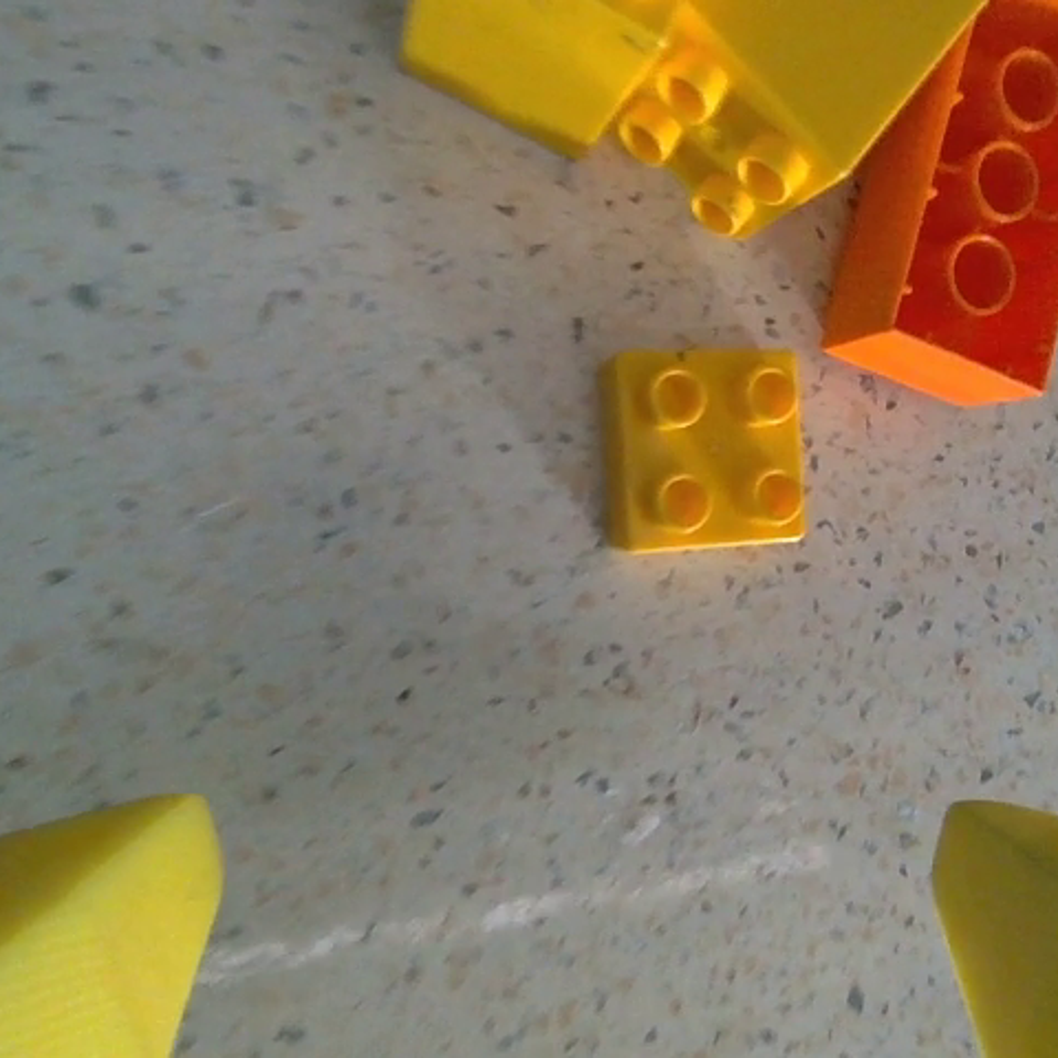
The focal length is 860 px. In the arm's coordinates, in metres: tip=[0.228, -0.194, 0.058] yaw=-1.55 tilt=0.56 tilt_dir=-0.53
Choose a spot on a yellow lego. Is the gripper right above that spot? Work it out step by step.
Yellow lego: at (702, 419)
Going straight down, the gripper lands at: (485, 739)
Error right in the picture ≈ 0.033 m
Error up in the picture ≈ 0.051 m
Picture right, in the arm's axes = (cos(yaw), sin(yaw)) = (cos(-1.55), sin(-1.55)) = (0.021, -1.000)
Picture up, in the arm's axes = (-sin(yaw), cos(yaw)) = (1.000, 0.021)
Move = error right * picture right + error up * picture up = 0.033 * (0.021, -1.000) + 0.051 * (1.000, 0.021) = (0.052, -0.032) m
New position = tip + move = (0.228, -0.194) + (0.052, -0.032) = (0.280, -0.226) m
Length of the move = sqrt(0.052^2 + (-0.032)^2) = 0.061 m
Lined up (within 0.02 m)? 0.061 >= 0.02, so no
